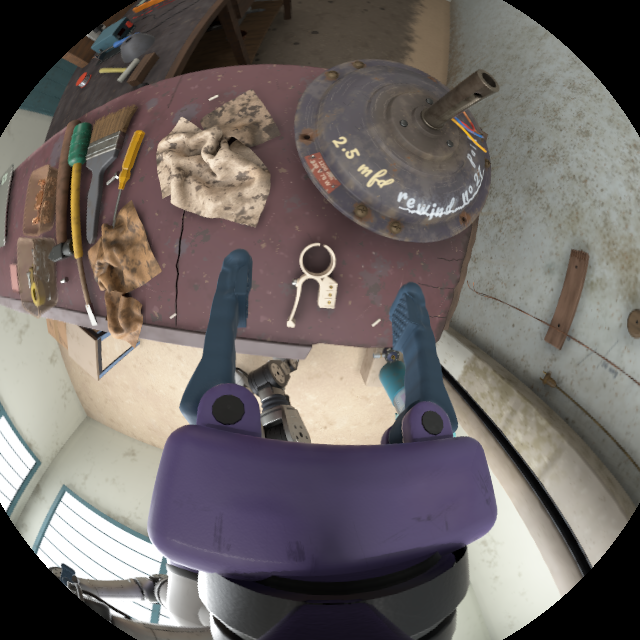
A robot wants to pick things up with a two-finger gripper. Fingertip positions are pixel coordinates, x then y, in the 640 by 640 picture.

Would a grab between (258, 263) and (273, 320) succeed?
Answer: No

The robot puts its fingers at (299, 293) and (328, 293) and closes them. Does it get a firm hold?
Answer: No

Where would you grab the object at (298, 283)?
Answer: [[281, 288], [345, 298]]

